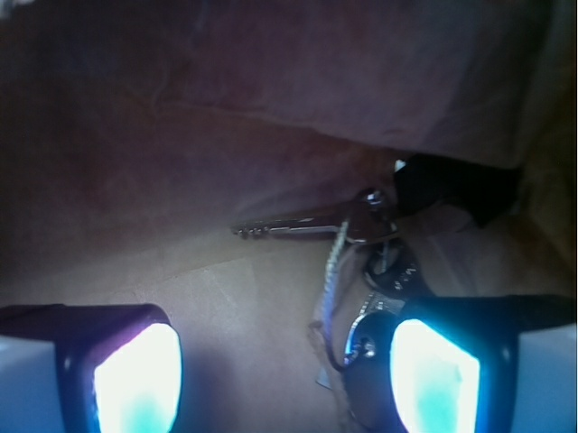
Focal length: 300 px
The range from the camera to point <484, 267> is 0.093m.
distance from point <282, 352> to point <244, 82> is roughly 0.075m
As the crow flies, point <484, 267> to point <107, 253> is 0.124m.
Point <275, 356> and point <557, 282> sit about 0.089m from each other.
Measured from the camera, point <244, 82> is 0.064m away.
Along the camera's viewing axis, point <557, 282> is 0.082m out.
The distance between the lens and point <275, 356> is 0.089m.
